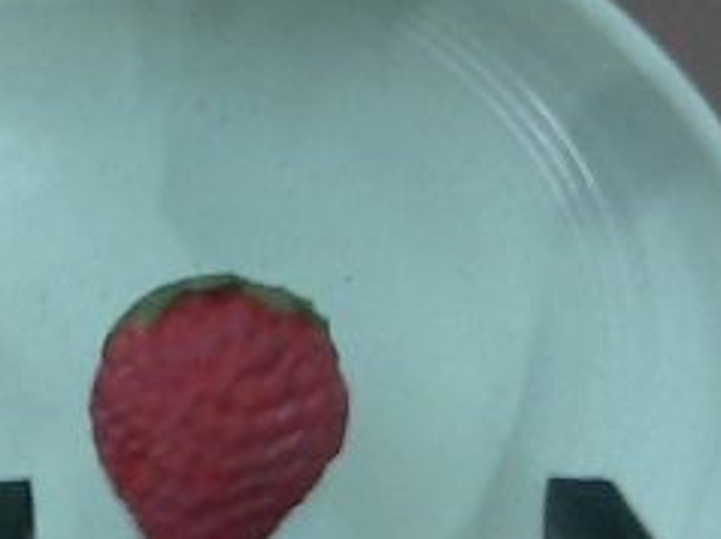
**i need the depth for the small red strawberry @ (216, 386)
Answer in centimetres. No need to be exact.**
It's roughly 19 cm from the lens.

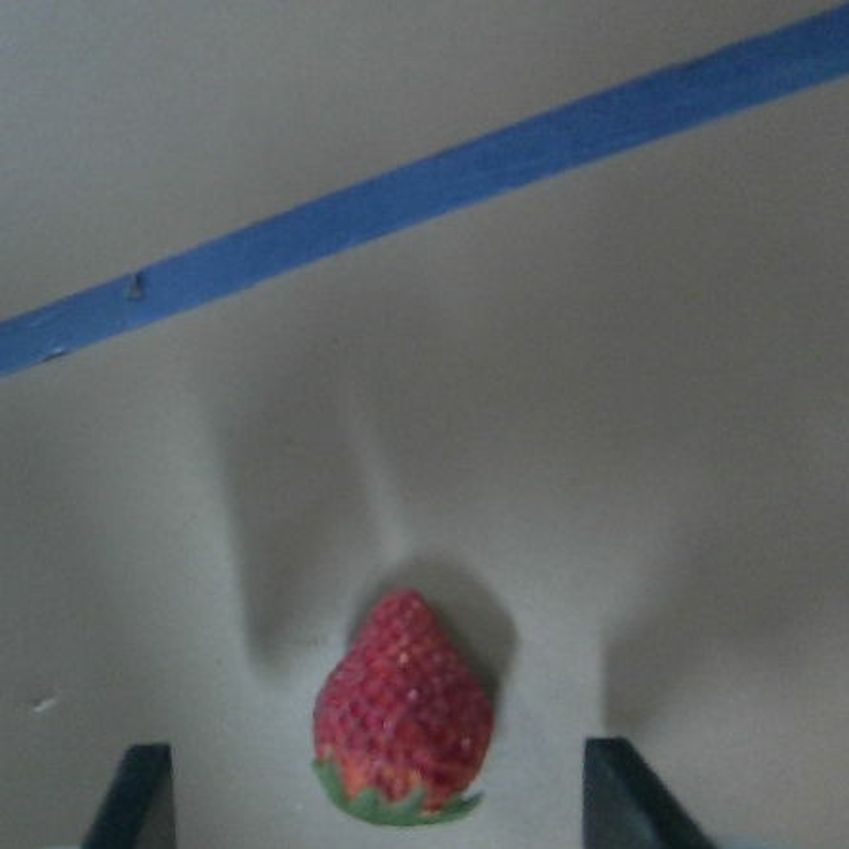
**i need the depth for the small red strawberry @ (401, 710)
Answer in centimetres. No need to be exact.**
It's roughly 15 cm from the lens.

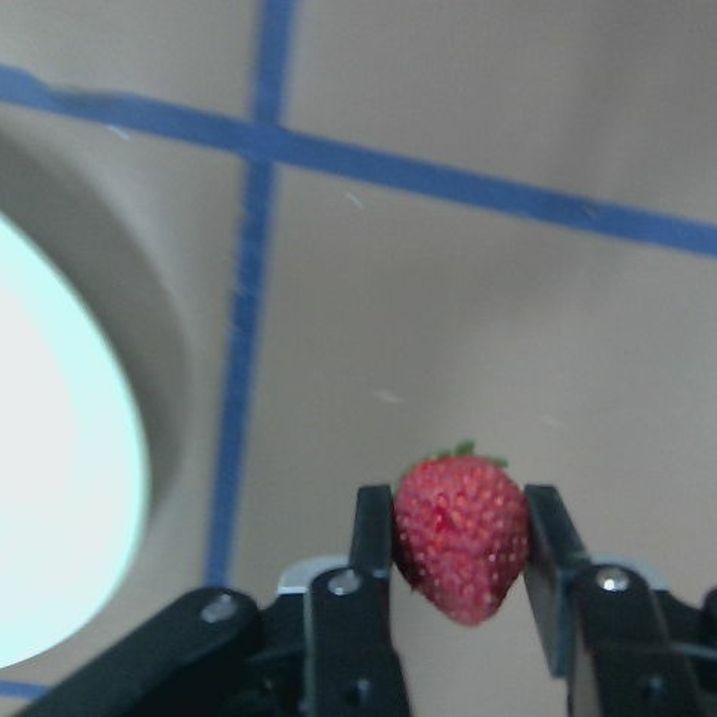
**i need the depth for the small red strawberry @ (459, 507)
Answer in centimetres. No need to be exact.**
It's roughly 14 cm from the lens.

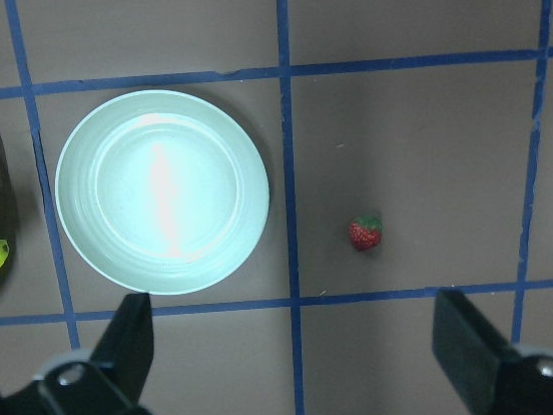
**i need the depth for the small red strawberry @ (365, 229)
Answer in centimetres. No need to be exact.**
It's roughly 45 cm from the lens.

